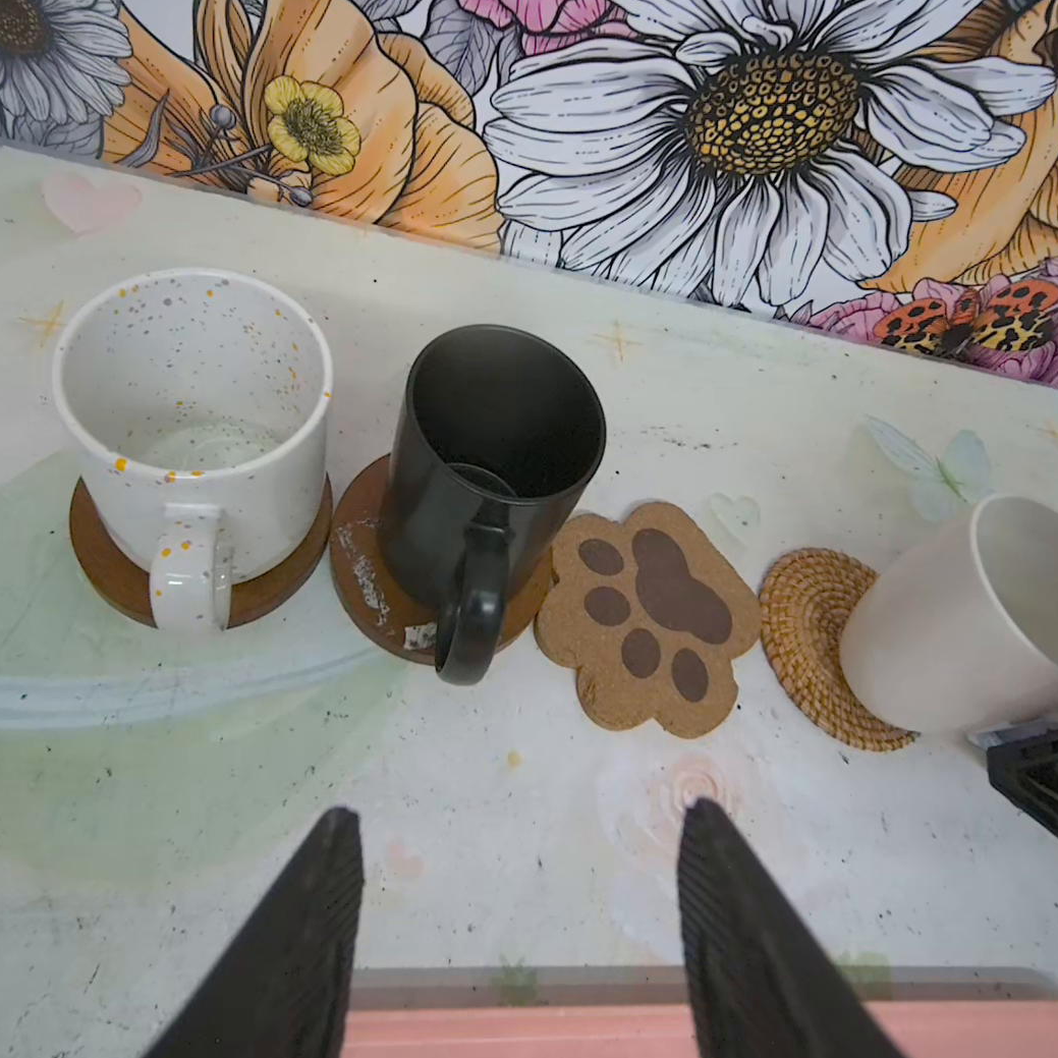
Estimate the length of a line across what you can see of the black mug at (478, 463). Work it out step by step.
Physical size ≈ 11.9 cm
Opposite edges: (407, 593), (546, 342)
Size in pixels = √((546 − 407)² + (593 − 342)²) = 287 px
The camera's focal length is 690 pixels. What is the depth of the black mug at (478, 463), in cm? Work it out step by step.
Depth = focal length × physical size ÷ size in pixels = 690 × 11.9 ÷ 287 = 28.6 cm
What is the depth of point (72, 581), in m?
0.290
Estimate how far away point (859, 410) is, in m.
0.499
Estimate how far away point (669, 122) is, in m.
0.436
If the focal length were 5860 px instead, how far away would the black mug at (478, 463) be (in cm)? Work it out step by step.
Depth = focal length × physical size ÷ size in pixels = 5860 × 11.9 ÷ 287 = 243.0 cm
